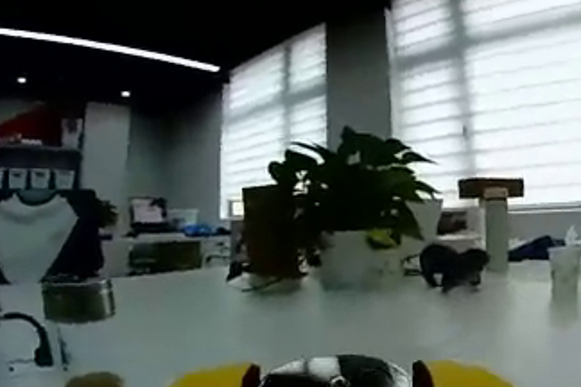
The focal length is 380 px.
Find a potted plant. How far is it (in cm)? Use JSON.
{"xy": [354, 192], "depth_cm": 84.0}
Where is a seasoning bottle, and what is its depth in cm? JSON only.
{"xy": [74, 301], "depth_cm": 19.0}
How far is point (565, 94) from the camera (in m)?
1.887
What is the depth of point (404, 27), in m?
2.662
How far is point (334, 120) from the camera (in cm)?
306.8
